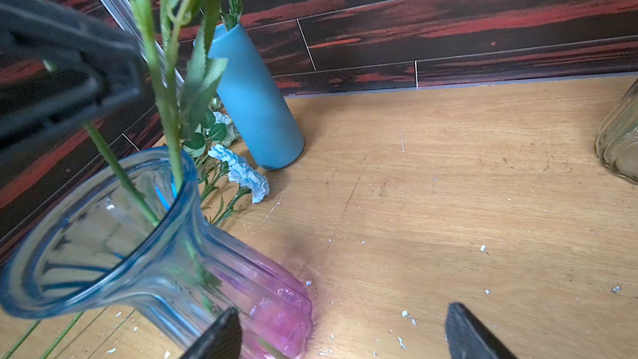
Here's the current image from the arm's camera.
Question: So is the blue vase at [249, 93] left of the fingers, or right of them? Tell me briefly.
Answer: Left.

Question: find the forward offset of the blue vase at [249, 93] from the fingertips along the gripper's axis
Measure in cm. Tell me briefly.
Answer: 33.5 centimetres or so.

